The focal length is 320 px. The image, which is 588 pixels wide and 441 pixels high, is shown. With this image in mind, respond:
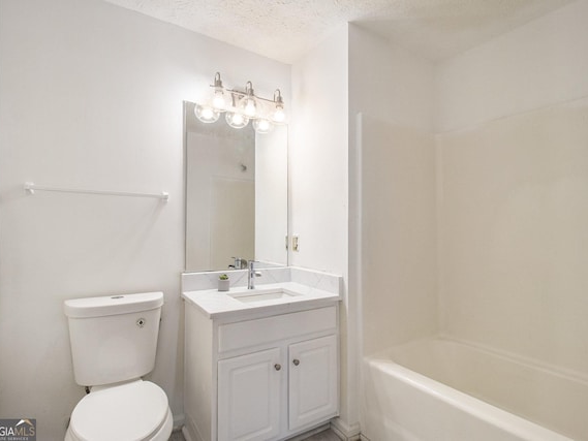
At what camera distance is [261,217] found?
233 cm

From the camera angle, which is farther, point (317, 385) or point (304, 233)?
point (304, 233)

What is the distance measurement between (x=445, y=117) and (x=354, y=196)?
1.05 meters

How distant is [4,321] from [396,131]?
238 cm

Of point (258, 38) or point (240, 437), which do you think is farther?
point (258, 38)

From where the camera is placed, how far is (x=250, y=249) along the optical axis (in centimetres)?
226

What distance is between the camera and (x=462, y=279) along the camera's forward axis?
2203mm

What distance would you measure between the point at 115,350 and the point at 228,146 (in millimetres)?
1368

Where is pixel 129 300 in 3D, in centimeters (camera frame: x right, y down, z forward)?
(-85, 41, 169)

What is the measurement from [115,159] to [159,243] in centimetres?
53

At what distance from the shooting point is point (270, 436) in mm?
1679

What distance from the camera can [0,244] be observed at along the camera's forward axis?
5.07 feet

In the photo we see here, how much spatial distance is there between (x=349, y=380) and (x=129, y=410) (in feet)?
3.80

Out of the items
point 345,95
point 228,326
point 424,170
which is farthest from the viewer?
point 424,170

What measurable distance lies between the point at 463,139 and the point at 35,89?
2549mm

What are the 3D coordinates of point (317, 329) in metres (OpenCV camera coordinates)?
(0.14, 0.63, 1.85)

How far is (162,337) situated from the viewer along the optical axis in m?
1.92

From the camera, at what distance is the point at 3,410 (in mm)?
1540

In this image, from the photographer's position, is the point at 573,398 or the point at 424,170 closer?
the point at 573,398

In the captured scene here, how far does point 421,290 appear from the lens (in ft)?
7.21

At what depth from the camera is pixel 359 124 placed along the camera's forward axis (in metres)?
1.93

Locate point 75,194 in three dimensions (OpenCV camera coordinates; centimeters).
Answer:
(-115, -14, 172)

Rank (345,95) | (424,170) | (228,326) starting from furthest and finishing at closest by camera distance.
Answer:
(424,170)
(345,95)
(228,326)
